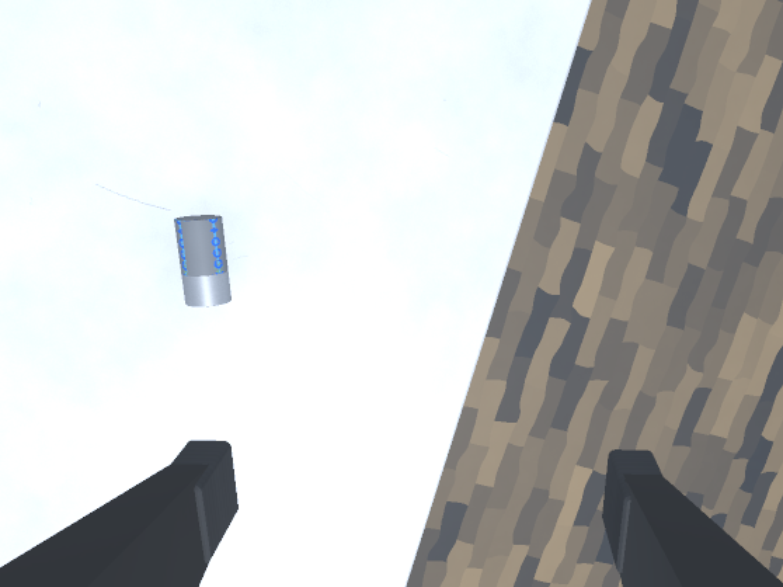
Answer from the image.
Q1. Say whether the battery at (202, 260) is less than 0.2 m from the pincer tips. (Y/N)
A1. N.

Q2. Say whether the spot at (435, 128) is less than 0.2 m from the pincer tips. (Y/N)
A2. N.

